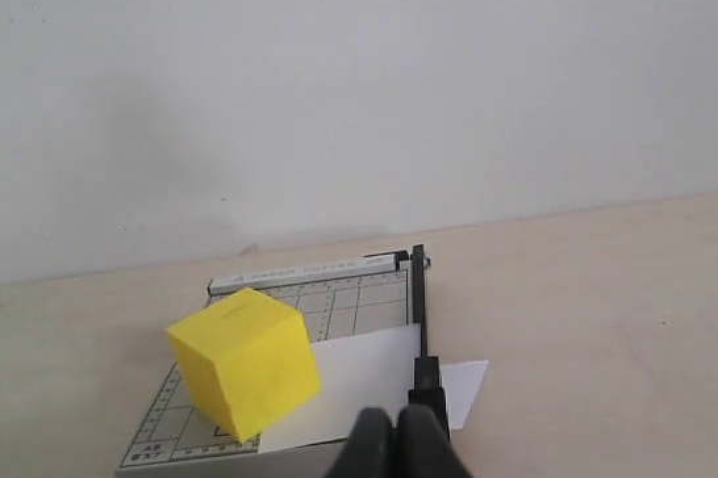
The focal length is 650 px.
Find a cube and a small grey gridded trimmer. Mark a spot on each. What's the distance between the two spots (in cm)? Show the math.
Cube: at (243, 349), depth ≈ 36.7 cm
Small grey gridded trimmer: at (182, 458), depth ≈ 38.3 cm
Difference across the image ≈ 7.7 cm
Depth difference = 38.3 - 36.7 = 1.6 cm
Distance = √(difference across the image² + depth difference²) = √(7.7² + 1.6²) = 7.9 cm
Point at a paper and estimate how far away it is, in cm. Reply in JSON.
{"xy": [366, 369], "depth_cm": 42.9}
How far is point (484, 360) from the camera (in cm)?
48.4
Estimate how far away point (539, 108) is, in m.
0.63
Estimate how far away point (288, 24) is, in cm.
60.4
